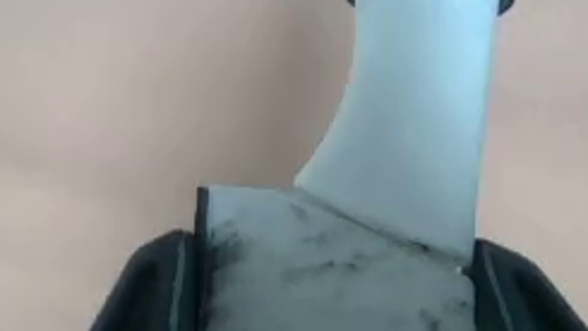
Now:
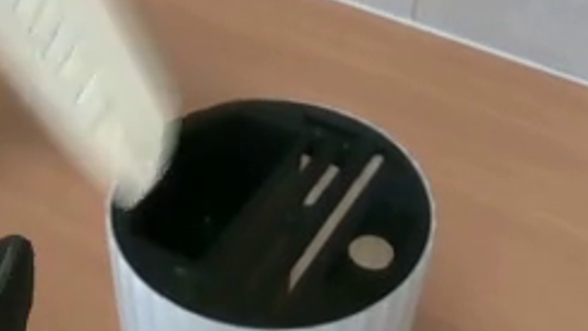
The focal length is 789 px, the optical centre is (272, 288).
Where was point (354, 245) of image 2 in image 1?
out of view
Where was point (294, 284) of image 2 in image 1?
out of view
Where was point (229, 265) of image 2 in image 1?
out of view
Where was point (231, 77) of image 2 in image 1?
out of view
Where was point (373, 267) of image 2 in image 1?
out of view
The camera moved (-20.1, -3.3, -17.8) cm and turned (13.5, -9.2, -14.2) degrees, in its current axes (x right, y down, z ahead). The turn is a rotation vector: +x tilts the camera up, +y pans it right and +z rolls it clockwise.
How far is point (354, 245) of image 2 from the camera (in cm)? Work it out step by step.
Same point in image 1: out of view, so can't triangulate
Estimated depth ≈ 35.8 cm
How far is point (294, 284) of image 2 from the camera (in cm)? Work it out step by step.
Same point in image 1: out of view, so can't triangulate
Estimated depth ≈ 34.4 cm
